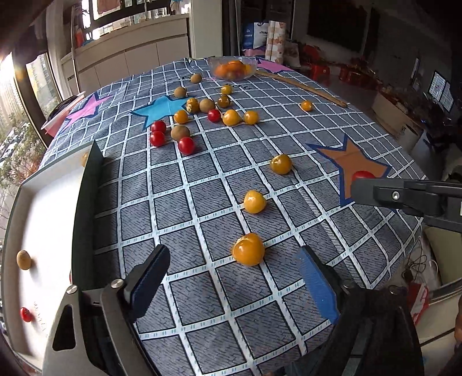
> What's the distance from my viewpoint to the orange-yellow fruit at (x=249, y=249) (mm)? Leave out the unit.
122
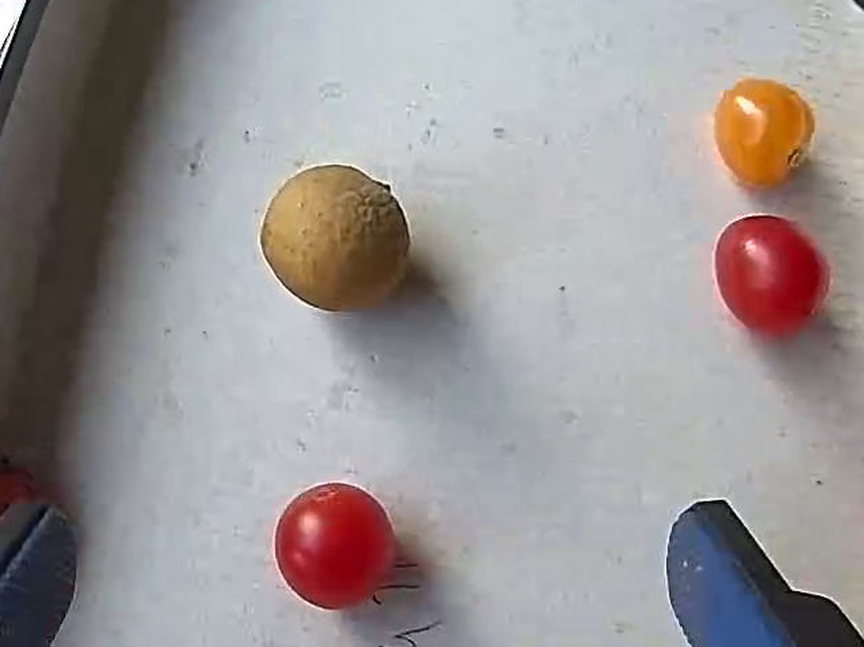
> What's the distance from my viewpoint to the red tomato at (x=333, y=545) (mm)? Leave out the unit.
134
